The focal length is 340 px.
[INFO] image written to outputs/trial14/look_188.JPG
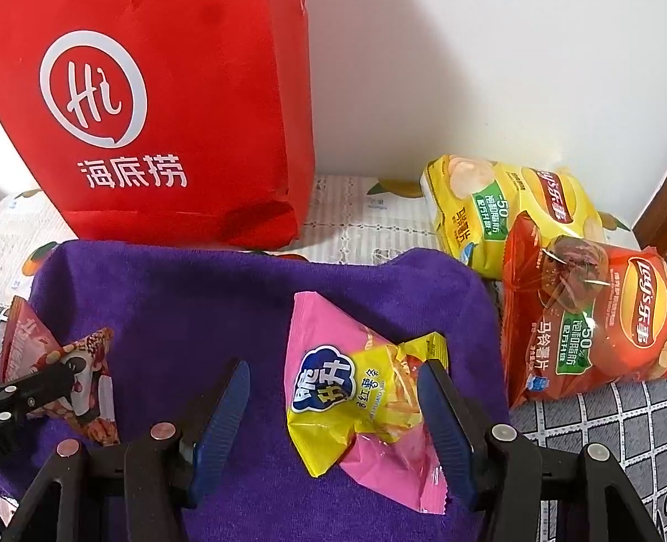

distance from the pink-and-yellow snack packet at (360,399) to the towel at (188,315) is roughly 13.7 cm
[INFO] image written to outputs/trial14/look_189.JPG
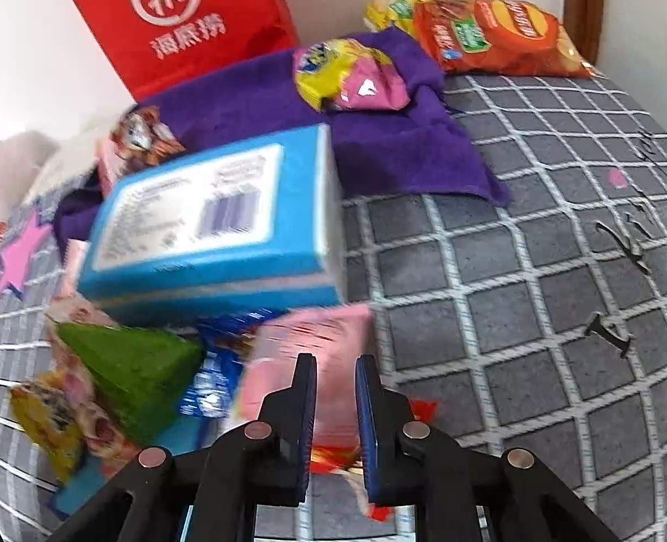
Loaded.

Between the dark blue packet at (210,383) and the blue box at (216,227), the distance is 7.9 cm.
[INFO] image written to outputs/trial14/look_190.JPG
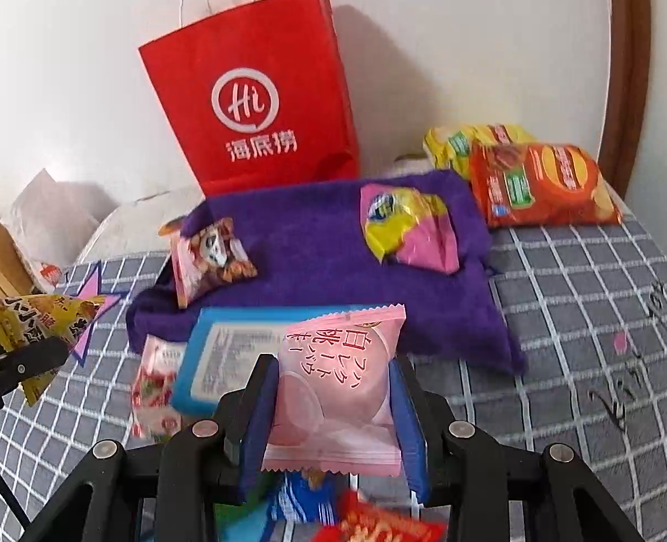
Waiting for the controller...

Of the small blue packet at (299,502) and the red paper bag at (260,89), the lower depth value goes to the small blue packet.
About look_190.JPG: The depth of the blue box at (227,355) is 22.9 cm.
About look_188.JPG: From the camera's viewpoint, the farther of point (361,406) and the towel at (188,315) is the towel at (188,315).
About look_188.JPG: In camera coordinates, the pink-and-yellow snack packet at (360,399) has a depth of 14.9 cm.
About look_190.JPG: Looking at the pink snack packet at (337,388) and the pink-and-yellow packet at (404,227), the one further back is the pink-and-yellow packet.
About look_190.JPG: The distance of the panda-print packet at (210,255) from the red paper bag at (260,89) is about 19.7 cm.
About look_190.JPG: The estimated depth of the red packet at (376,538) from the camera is 15.6 cm.
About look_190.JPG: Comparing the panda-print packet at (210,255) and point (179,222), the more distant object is point (179,222).
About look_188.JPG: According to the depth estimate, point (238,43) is 12.6 cm from the camera.
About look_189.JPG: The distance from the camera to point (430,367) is 15.2 cm.
